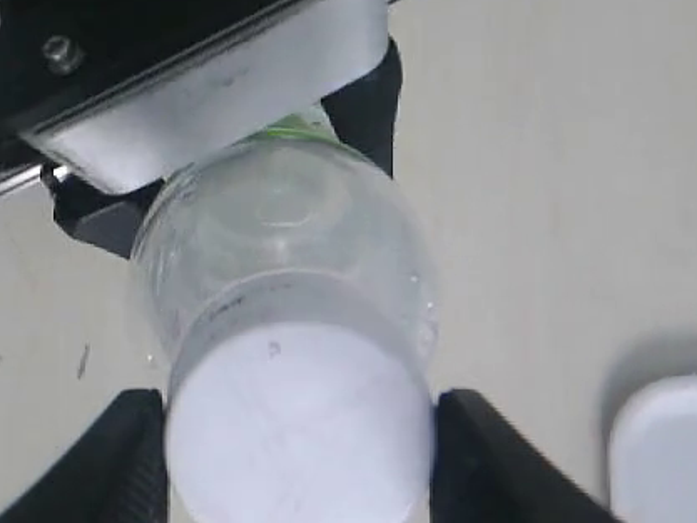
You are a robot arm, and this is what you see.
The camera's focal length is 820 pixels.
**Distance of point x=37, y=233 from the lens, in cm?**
31.5 centimetres

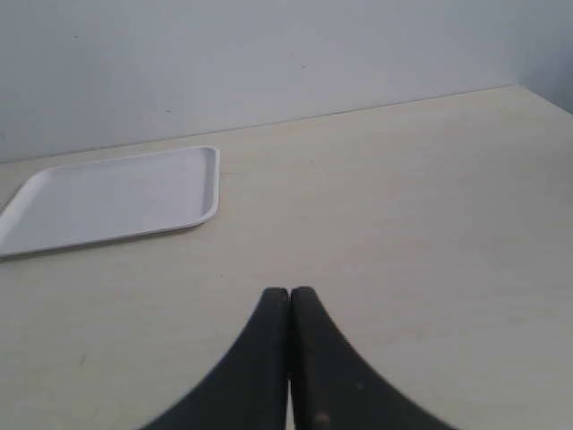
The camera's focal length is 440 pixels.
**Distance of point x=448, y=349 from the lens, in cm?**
31.6 centimetres

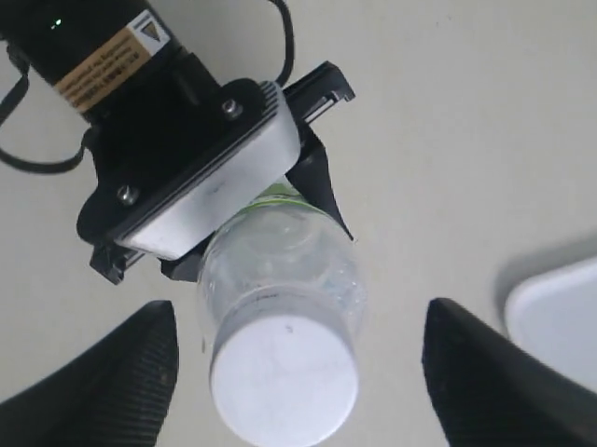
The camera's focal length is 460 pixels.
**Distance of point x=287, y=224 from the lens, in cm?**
17.4 centimetres

